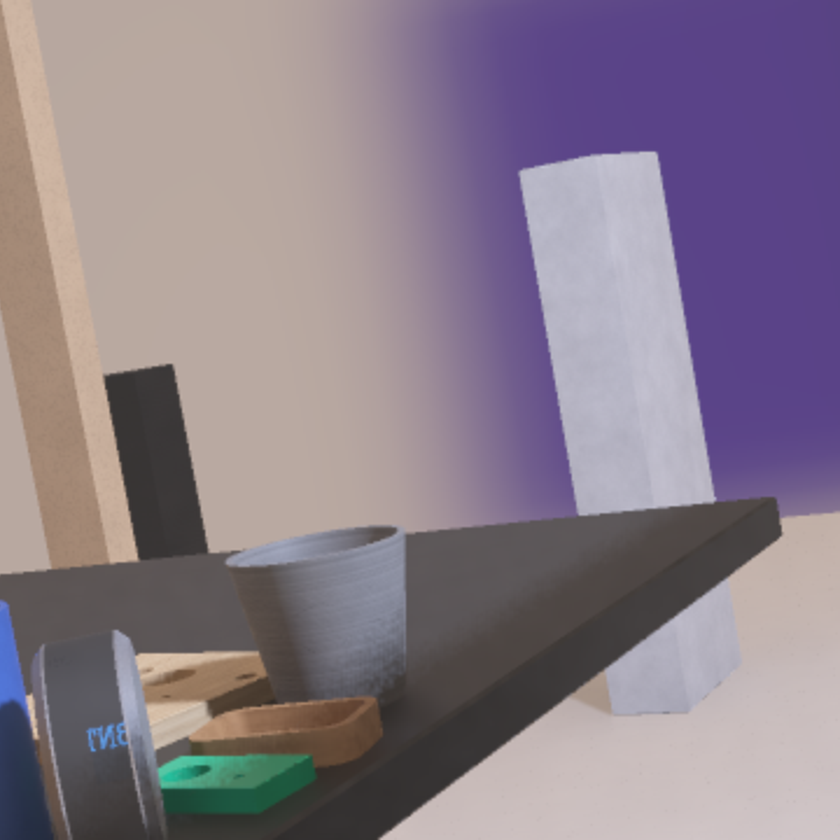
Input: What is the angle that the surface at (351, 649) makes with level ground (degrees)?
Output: 80
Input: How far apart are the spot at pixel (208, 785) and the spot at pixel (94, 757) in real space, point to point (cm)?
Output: 10.1
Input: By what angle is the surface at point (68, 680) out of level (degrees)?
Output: 38
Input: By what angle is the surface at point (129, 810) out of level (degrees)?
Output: 72
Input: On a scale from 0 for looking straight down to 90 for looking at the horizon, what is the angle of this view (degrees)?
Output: 85
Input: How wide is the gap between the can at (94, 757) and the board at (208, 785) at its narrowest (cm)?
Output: 2.0
